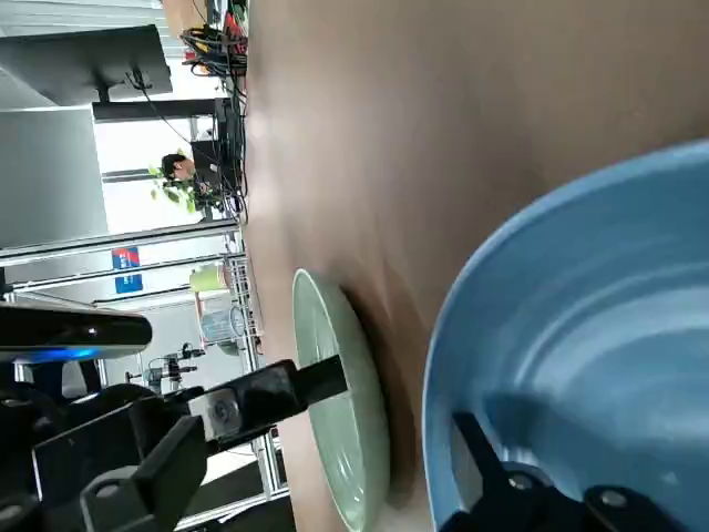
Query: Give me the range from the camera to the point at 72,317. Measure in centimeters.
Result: Roughly 21.6 cm from the viewpoint.
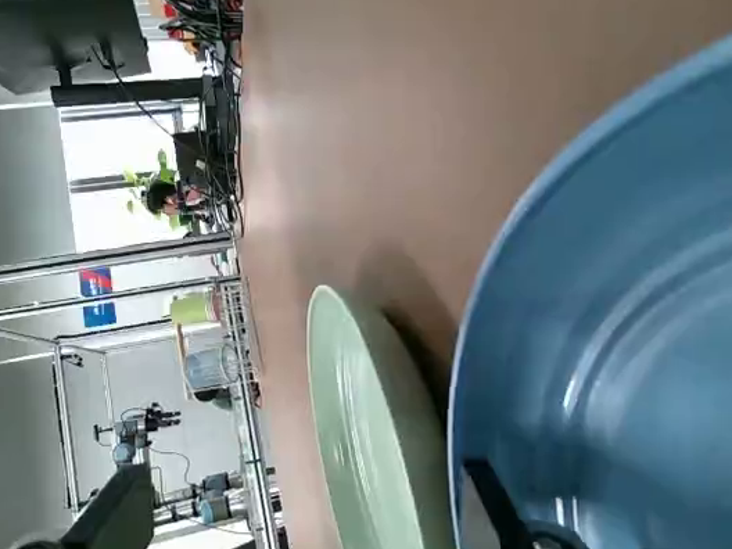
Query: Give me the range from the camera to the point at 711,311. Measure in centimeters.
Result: Roughly 9.5 cm from the viewpoint.
